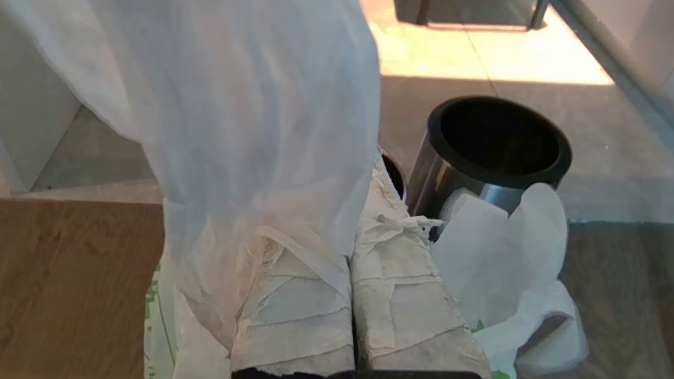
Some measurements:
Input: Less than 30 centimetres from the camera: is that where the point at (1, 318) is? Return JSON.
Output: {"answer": false}
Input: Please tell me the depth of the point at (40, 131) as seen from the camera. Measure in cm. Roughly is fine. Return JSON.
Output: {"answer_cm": 97}
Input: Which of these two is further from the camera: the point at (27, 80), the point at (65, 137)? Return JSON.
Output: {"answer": "point at (65, 137)"}
